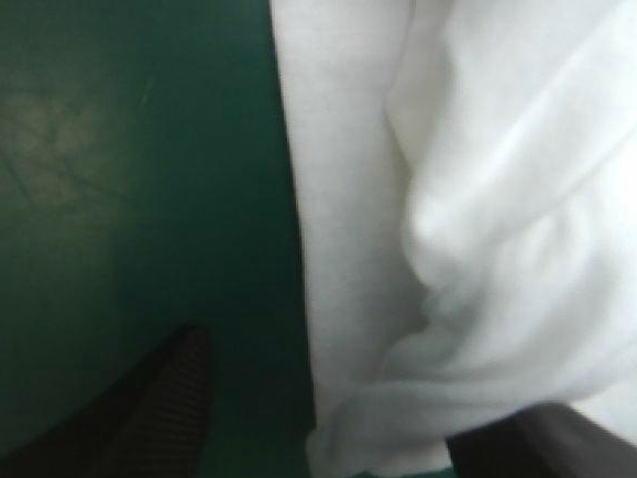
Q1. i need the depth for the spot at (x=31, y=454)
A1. 72 mm.

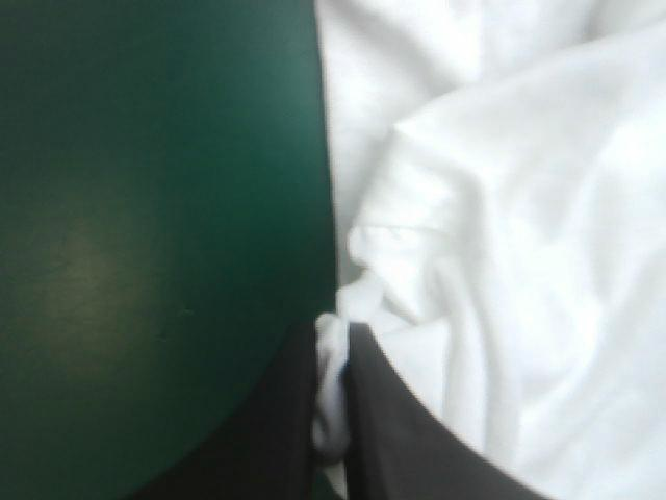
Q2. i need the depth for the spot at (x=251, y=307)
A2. 186 mm.

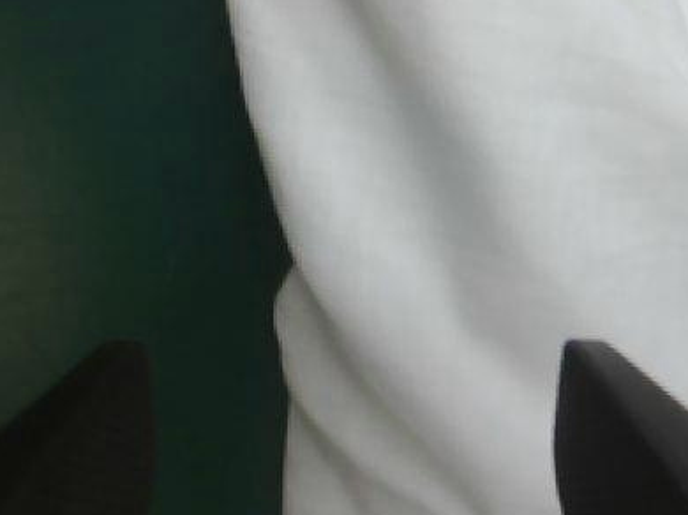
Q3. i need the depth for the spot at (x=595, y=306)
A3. 177 mm.

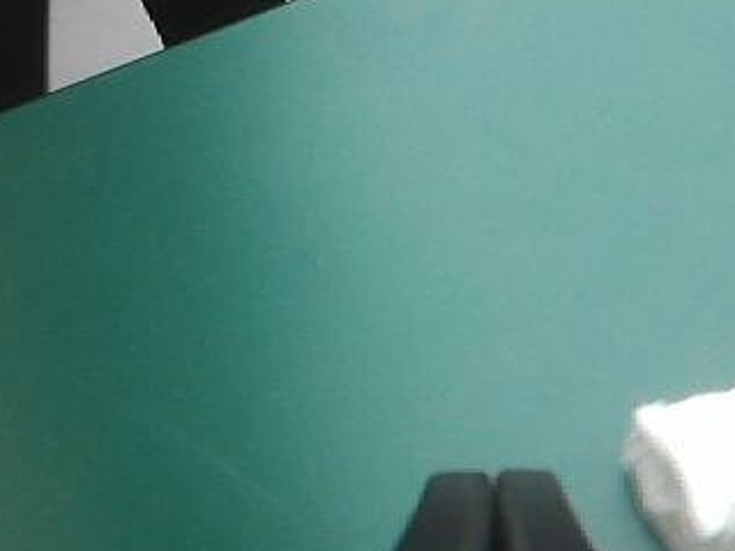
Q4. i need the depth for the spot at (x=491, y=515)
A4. 103 mm.

